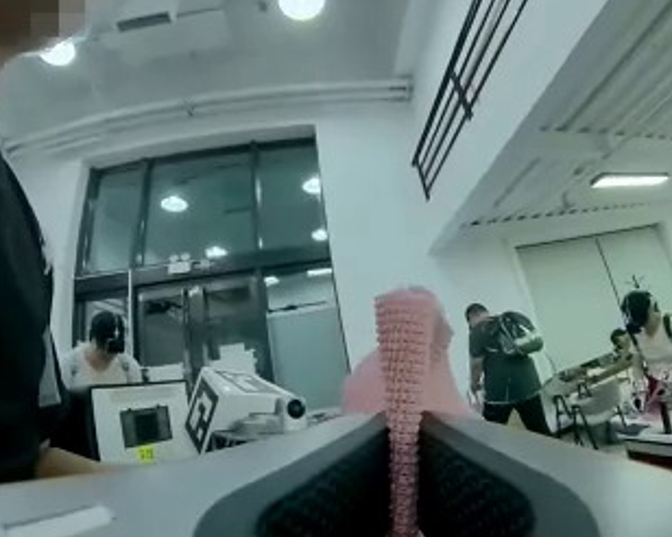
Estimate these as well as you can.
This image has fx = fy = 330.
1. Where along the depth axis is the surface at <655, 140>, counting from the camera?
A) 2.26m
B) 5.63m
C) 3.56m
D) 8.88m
A
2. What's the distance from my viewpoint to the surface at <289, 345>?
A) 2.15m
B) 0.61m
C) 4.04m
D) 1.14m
C
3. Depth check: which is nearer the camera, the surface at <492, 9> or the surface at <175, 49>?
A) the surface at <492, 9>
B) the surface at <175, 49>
A
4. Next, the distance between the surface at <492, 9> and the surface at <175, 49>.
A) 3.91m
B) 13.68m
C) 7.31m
A
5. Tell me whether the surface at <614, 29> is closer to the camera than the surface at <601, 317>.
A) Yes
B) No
A
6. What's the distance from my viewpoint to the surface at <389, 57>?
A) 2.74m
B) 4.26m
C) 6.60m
B
